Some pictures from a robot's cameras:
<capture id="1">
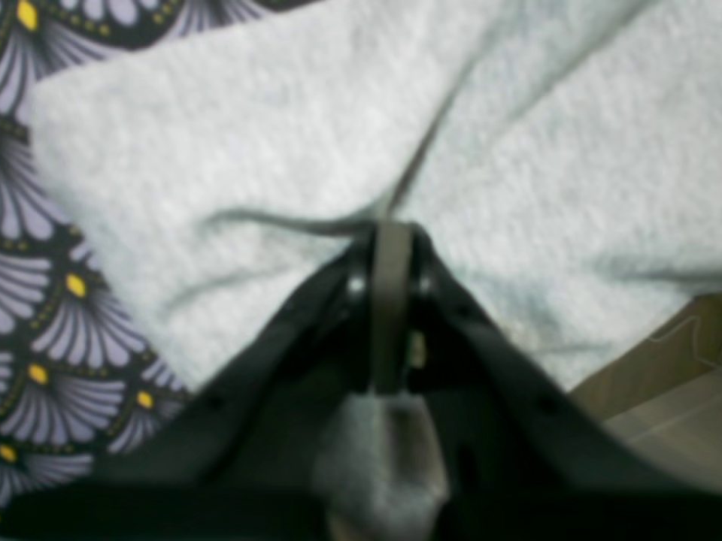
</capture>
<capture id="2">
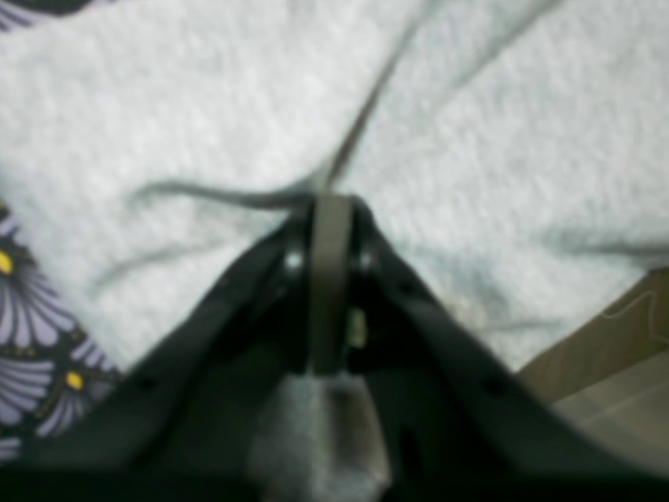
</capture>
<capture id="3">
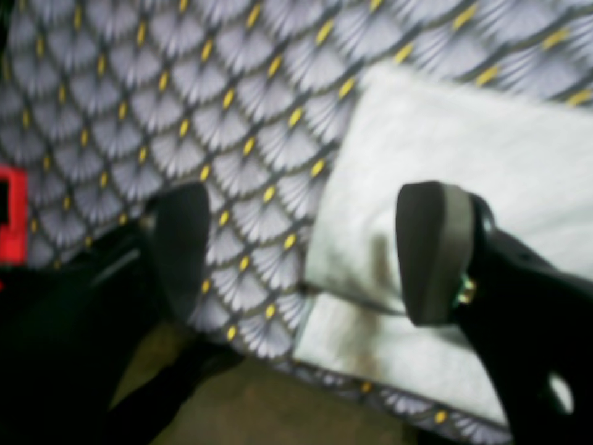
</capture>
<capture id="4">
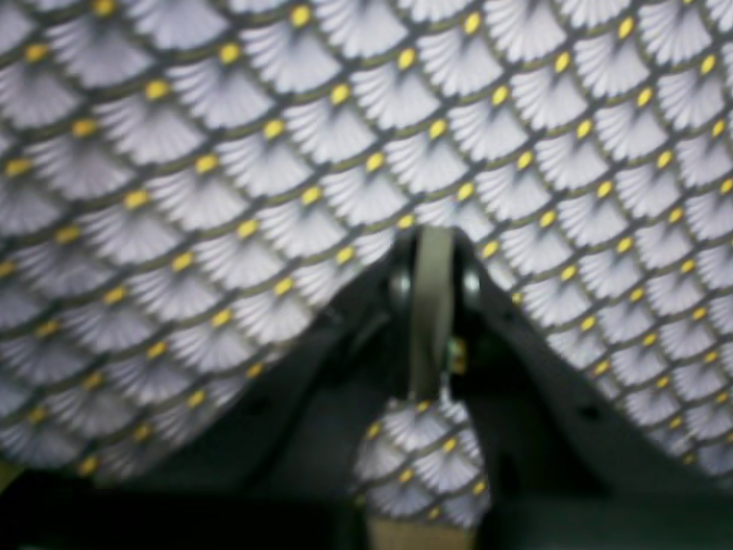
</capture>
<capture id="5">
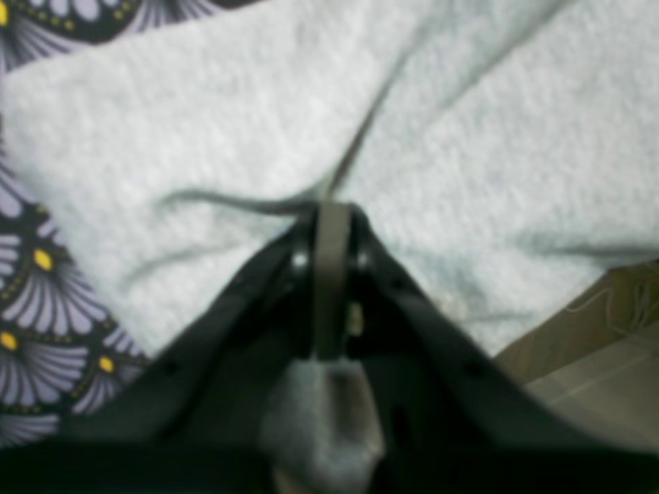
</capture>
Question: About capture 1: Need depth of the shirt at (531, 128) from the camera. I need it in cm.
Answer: Roughly 11.8cm.

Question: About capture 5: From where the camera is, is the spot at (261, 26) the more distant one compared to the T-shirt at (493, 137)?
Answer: No

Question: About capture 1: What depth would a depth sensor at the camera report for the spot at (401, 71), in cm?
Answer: It's roughly 10.2cm from the lens.

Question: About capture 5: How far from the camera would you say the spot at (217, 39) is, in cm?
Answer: That's 9.6cm.

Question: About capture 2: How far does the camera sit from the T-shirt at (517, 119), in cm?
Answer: It's about 12.5cm away.

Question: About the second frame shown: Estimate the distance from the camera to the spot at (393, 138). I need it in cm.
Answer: Looks like 11.8cm.

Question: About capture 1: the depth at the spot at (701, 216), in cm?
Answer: Around 13.0cm.

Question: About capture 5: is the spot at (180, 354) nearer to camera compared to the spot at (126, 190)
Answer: Yes

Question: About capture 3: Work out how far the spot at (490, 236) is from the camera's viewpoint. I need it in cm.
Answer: Roughly 7.5cm from the viewpoint.

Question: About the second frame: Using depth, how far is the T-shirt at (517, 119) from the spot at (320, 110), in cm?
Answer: 6.0cm

